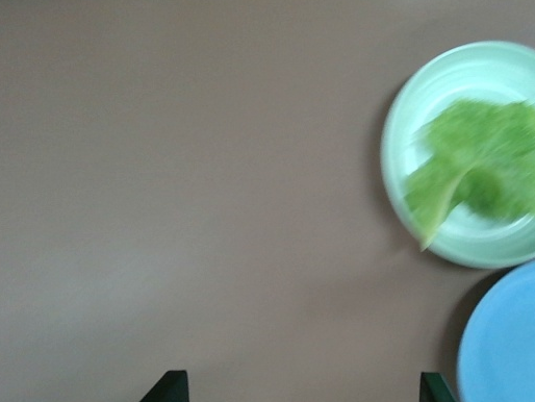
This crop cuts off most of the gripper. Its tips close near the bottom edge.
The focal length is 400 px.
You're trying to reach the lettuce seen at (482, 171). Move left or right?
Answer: right
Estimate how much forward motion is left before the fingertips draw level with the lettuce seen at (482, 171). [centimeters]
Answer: 20.4 cm
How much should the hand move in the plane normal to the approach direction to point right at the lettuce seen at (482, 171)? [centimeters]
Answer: right: 14.6 cm, up: 10.9 cm
